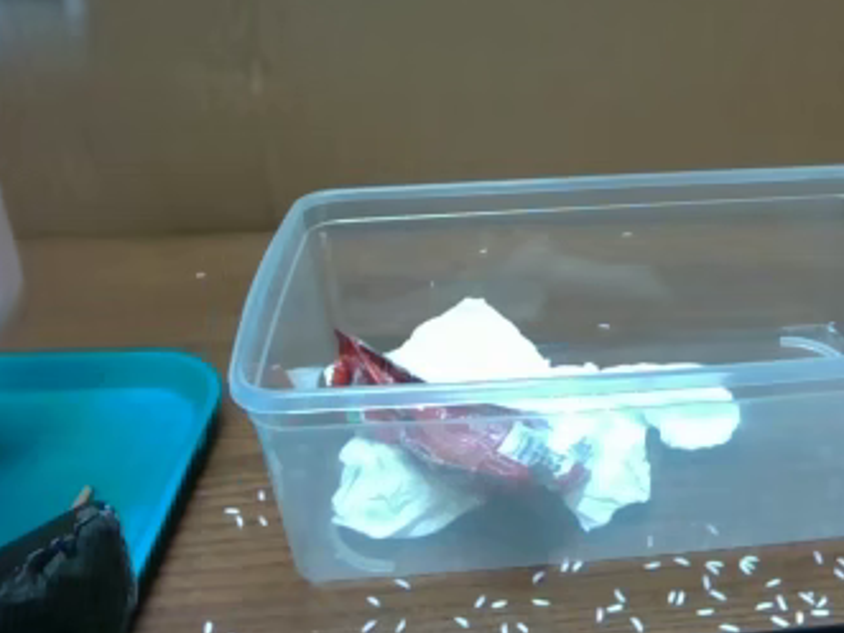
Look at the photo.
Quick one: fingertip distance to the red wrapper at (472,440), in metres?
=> 0.203 m
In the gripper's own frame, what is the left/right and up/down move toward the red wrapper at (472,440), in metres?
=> 0.018 m left and 0.113 m down
